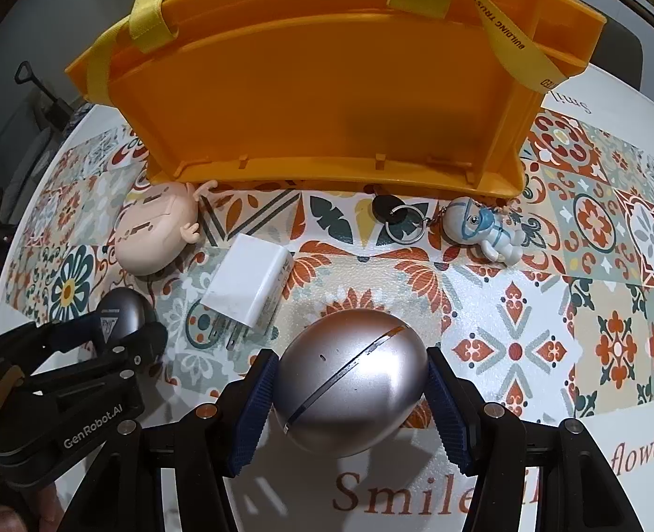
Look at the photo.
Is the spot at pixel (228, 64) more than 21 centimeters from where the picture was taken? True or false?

False.

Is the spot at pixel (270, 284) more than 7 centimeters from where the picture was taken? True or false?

True.

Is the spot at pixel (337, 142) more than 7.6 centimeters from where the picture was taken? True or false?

True.

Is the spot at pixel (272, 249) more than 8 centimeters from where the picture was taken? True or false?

True.

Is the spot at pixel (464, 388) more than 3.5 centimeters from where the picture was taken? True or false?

True.

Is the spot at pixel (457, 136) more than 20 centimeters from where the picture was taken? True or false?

False.

